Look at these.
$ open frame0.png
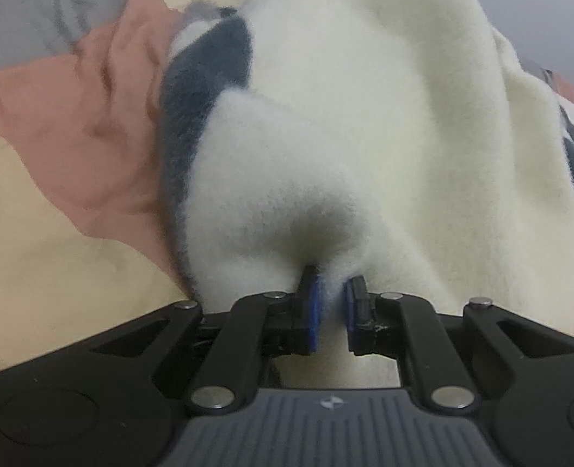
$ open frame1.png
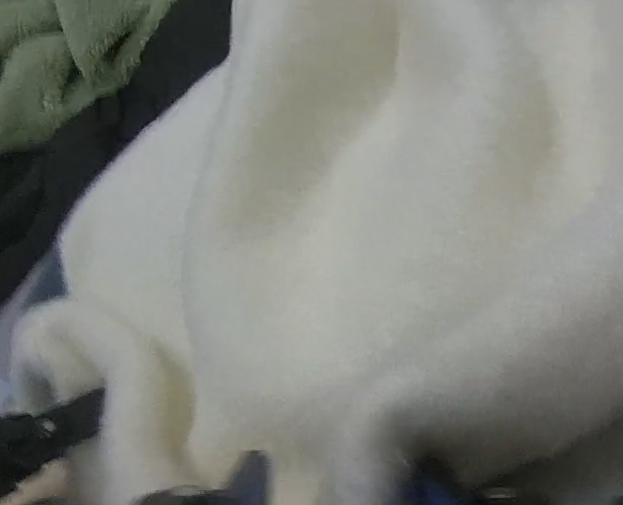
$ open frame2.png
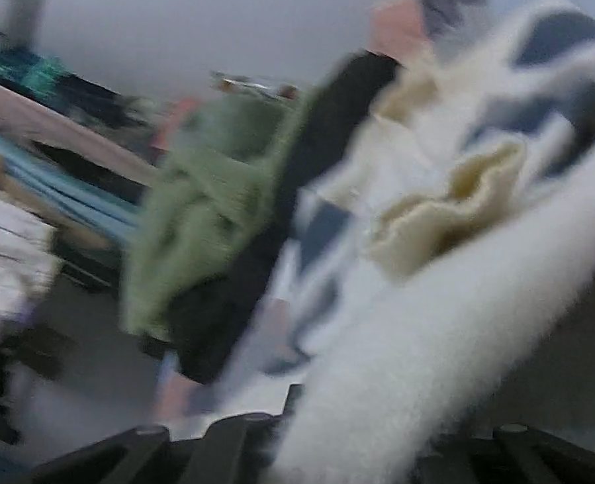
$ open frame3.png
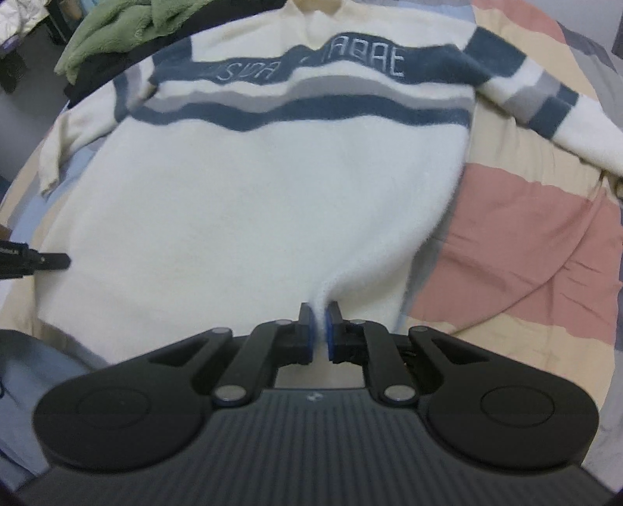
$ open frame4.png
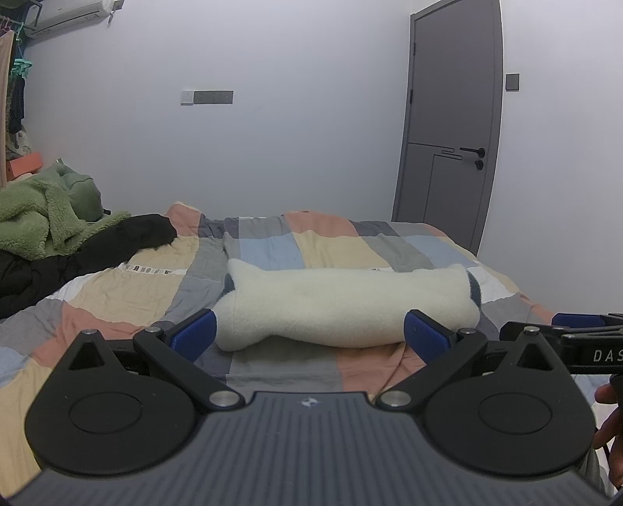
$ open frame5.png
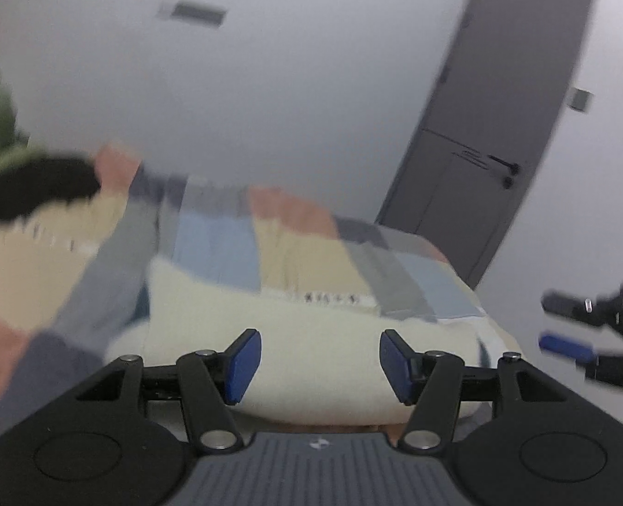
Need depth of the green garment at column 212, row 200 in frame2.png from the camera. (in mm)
914 mm.
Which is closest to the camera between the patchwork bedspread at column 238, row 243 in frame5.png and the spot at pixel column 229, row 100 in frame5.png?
The patchwork bedspread at column 238, row 243 in frame5.png.
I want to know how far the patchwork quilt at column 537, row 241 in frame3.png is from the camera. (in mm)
196 mm.
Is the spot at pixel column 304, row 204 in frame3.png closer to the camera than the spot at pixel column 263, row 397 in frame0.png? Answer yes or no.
No.
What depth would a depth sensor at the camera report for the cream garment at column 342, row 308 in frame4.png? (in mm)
438 mm.
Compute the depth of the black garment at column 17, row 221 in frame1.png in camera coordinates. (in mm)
592 mm.
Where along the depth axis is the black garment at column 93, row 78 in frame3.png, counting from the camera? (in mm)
431 mm.
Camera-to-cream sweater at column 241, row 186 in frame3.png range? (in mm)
252 mm.
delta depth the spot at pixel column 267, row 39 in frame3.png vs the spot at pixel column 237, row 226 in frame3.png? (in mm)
183 mm.
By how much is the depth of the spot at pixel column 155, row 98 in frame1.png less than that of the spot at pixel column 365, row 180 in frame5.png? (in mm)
1415 mm.
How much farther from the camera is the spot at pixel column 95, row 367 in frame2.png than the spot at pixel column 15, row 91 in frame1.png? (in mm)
1479 mm.
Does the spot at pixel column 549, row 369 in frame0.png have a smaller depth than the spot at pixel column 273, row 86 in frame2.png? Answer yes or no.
Yes.
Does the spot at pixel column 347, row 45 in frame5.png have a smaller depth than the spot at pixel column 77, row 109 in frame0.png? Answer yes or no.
No.
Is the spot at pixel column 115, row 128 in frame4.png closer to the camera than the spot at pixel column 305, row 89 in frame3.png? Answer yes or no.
No.
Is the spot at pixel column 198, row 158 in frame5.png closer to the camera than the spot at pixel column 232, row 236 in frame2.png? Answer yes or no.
No.
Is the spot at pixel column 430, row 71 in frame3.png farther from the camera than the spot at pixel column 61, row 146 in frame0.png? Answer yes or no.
Yes.
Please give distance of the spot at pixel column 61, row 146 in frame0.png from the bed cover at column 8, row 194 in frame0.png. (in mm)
40 mm.
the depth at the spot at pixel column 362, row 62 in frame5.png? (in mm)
1646 mm.
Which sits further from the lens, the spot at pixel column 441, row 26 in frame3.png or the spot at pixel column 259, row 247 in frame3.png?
The spot at pixel column 441, row 26 in frame3.png.
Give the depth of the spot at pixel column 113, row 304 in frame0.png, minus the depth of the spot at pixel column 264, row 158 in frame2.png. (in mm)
-757 mm.
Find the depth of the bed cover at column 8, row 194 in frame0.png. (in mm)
153 mm.
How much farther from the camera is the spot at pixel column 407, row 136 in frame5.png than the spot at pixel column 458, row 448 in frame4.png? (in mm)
1880 mm.
